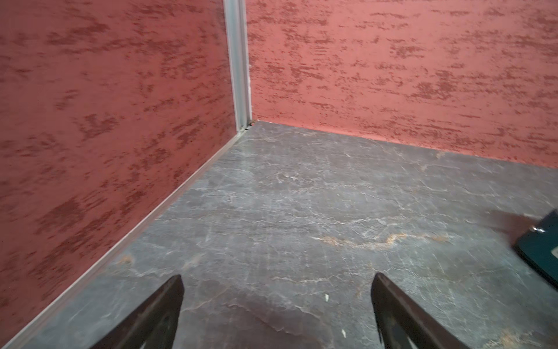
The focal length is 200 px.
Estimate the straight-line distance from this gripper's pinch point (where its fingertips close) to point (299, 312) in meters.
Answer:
0.12

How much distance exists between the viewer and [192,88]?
1.246 ft

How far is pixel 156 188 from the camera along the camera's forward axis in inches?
13.42

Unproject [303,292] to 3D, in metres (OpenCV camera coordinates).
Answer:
(0.027, 0.113, 0.199)

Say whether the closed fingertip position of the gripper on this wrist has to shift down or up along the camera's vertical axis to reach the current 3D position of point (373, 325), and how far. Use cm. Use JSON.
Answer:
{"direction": "down", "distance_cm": 7.8}

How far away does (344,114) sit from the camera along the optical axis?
1.589 ft

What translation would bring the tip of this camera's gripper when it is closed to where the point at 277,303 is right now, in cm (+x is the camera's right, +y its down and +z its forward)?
(0.2, 6.7, 9.7)

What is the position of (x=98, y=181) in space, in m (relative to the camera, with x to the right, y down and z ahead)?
(-0.230, 0.010, 0.253)

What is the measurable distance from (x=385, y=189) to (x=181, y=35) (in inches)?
16.44

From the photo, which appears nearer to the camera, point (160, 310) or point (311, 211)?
point (160, 310)

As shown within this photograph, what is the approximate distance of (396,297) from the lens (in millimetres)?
76

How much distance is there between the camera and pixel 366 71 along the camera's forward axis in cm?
42.1

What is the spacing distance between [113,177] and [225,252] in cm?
18.7

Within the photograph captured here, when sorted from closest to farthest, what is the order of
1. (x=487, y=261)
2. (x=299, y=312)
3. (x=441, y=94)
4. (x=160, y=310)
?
1. (x=160, y=310)
2. (x=299, y=312)
3. (x=487, y=261)
4. (x=441, y=94)

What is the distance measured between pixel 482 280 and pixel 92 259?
471mm

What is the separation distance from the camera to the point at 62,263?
23.2 cm

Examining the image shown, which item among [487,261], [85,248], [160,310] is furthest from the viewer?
[85,248]

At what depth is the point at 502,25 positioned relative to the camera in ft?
1.06

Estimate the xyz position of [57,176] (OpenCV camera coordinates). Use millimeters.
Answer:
(-240, 3, 214)

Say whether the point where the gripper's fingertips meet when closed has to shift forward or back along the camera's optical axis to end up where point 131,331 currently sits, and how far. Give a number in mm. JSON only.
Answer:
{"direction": "back", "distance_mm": 30}

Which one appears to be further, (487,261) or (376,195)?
(376,195)

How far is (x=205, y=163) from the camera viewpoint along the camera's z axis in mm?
454

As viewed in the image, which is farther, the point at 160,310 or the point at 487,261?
the point at 487,261

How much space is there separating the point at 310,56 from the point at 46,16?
405 millimetres

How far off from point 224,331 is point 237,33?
512 mm

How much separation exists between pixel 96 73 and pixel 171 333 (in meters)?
0.28

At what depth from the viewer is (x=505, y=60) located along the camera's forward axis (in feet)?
1.12
